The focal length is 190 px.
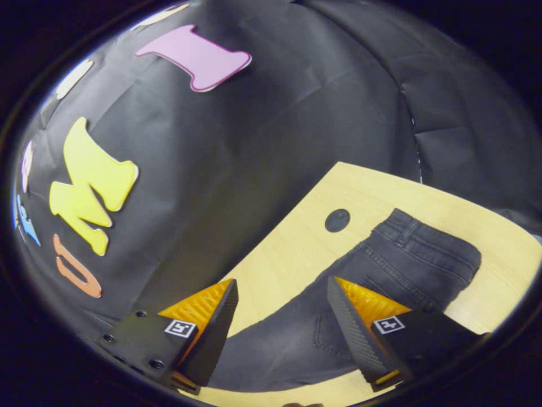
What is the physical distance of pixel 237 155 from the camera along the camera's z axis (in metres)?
0.43

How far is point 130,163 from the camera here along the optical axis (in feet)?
1.10

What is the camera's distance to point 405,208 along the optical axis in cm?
25.6

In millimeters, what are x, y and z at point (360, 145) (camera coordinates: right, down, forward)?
(288, -217, 515)

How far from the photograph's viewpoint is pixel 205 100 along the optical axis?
33.4 cm

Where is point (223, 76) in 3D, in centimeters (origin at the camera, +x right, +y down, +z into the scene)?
(-10.8, -31.7, 29.6)

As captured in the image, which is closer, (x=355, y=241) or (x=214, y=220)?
(x=355, y=241)

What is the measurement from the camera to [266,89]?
0.39m

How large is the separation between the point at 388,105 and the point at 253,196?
60.0 cm

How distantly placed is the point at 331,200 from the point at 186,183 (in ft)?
1.16

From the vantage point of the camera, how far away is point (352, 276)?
22.1cm

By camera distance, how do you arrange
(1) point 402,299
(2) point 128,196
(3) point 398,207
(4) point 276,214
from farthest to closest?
(4) point 276,214 > (2) point 128,196 > (3) point 398,207 > (1) point 402,299

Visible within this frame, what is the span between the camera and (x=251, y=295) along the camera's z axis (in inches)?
15.78

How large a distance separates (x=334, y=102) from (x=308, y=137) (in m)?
0.16

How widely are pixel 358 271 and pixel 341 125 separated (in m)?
0.47

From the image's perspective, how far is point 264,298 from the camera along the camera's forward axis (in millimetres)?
364

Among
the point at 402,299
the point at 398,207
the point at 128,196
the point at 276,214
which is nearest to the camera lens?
the point at 402,299

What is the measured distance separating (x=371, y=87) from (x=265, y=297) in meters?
0.78

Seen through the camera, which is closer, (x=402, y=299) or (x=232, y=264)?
(x=402, y=299)

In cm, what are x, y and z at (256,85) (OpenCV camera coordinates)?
(-4.2, -34.4, 37.4)

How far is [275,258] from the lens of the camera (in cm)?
43.4

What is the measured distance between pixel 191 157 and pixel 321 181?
1.173 feet

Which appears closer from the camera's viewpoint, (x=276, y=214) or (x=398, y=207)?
(x=398, y=207)
